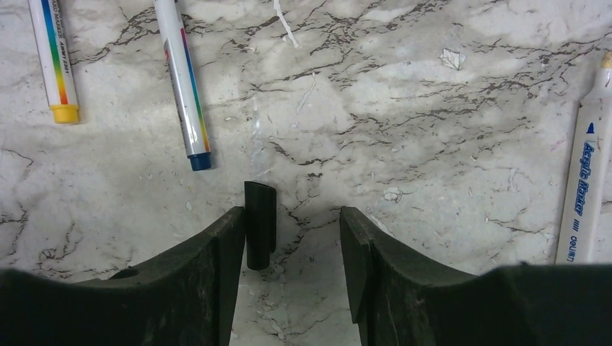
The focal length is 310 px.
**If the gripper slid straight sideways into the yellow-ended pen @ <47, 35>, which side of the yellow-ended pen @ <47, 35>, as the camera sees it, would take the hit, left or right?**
right

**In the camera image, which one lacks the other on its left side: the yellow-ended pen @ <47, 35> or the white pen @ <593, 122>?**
the yellow-ended pen

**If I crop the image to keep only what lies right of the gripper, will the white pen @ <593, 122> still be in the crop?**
yes

